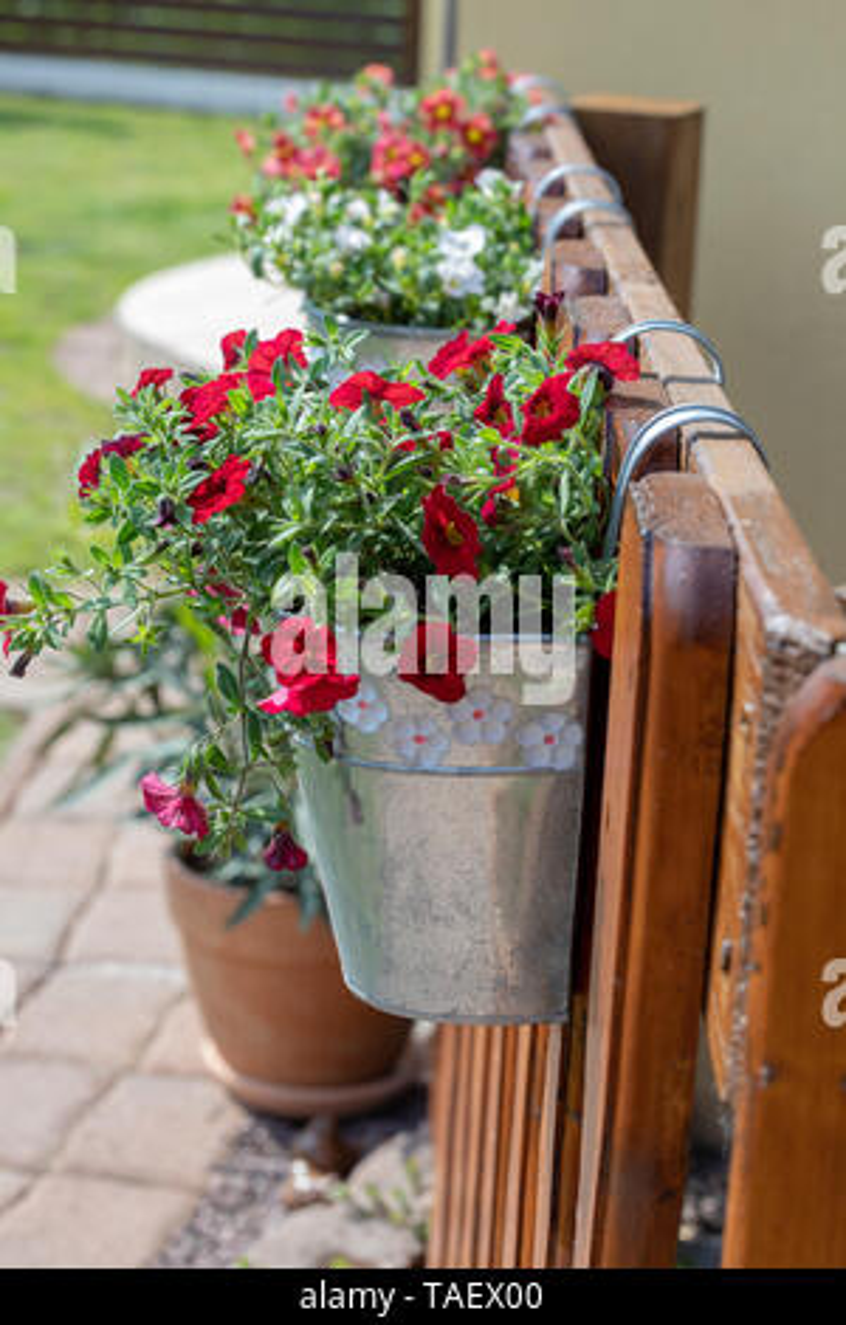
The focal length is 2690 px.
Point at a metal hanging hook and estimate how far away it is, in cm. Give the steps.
Position in the image: (655, 438)
Endpoints: (604, 542), (731, 410)
Span in pixels = sqrt((731 - 604)^2 + (542 - 410)^2) = 183 px
True span ≈ 7.2 cm
Distance from the camera = focal length * true span / span in pixels = 2690 * 7.2 / 183 = 105.8 cm
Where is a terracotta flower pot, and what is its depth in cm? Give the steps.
Position in the image: (283, 1005)
Endpoints: (167, 866), (370, 1106)
Span in pixels = sqrt((370 - 167)^2 + (1106 - 866)^2) = 314 px
True span ≈ 24.8 cm
Distance from the camera = focal length * true span / span in pixels = 2690 * 24.8 / 314 = 212.5 cm
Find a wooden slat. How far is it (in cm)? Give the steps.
Position in the image: (655, 869)
Endpoints: (627, 1264), (683, 475)
Span in pixels = sqrt((683 - 627)^2 + (1264 - 475)^2) = 791 px
True span ≈ 29.4 cm
Distance from the camera = focal length * true span / span in pixels = 2690 * 29.4 / 791 = 100.0 cm
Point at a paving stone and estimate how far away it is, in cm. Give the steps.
Position in the image: (153, 1131)
Endpoints: (63, 1151), (241, 1114)
Span in pixels = sqrt((241 - 63)^2 + (1151 - 1114)^2) = 182 px
True span ≈ 14.4 cm
Distance from the camera = focal length * true span / span in pixels = 2690 * 14.4 / 182 = 212.8 cm
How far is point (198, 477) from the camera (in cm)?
112.7
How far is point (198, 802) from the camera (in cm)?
119.2
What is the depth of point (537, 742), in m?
1.098
